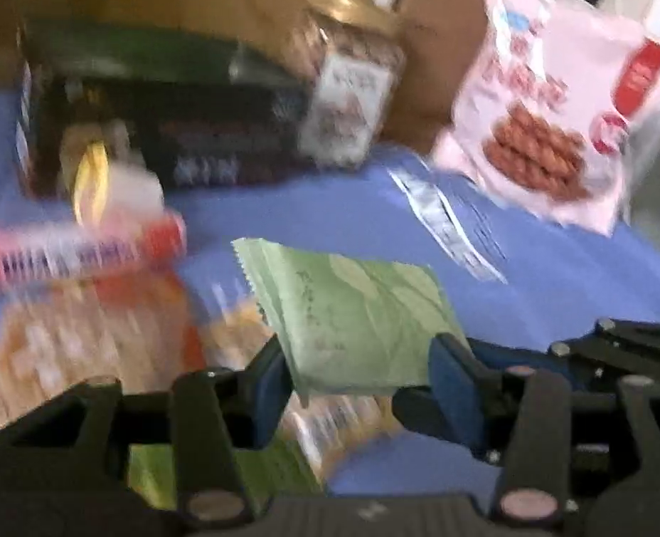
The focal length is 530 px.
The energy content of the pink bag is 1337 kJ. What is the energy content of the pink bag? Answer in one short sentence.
The pink bag's energy content is 1337 kJ.

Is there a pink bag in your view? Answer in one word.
Yes

The black box at 160,111 — depth (millimeters)?
304

Estimate depth: the jar at 352,90. Use millimeters.
424

What's the spatial distance between the black box at 160,111 and the spot at 338,417 (millimeters)?
209

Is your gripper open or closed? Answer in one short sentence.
It is partly closed, with a green packet held between its fingers.

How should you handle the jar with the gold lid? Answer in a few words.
Grip firmly and keep it upright.

What's the camera depth reading for the pink candy stick at 67,257 (millimeters)?
238

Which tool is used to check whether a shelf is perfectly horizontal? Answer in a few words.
A spirit level

